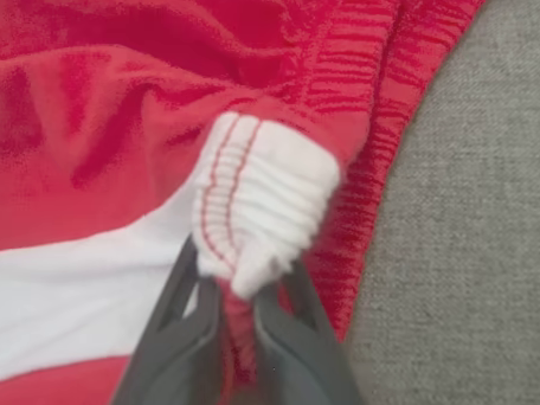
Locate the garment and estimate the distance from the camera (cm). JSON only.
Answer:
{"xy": [69, 42], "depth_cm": 13.9}

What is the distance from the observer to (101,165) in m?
0.139

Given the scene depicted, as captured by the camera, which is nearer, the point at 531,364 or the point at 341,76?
the point at 531,364

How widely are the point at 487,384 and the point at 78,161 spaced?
100mm

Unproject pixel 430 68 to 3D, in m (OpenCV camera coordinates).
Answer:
(0.040, -0.034, 0.147)

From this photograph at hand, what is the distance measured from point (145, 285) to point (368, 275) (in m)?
0.048

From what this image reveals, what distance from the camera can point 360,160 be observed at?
0.133 metres

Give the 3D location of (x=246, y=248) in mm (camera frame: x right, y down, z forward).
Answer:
(-4, 8, 95)

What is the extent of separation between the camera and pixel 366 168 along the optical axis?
0.436 feet

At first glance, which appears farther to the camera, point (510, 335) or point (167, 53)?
point (167, 53)

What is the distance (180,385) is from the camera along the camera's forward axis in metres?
0.072

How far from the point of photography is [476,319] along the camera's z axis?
11.1cm

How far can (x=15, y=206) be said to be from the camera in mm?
144

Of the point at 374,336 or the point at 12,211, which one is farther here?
the point at 12,211

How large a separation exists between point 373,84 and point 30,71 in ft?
0.262

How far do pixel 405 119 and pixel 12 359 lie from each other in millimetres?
108

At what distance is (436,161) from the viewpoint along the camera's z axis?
133 mm

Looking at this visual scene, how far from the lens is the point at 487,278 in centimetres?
11.5
